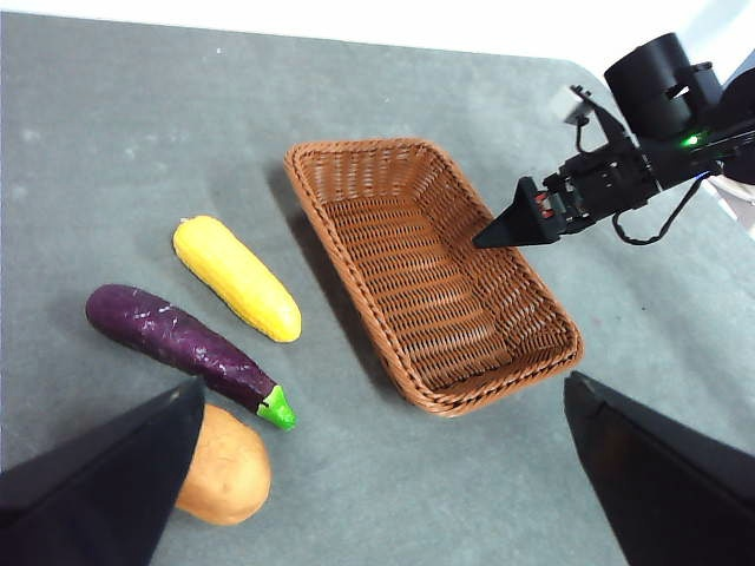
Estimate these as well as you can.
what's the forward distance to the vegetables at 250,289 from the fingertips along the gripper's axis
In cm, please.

~28 cm.

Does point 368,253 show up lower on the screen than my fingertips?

No.

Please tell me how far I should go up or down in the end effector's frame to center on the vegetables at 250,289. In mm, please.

82 mm down.

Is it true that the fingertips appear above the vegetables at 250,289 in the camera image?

No.

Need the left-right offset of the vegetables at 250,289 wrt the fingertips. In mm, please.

108 mm to the left.

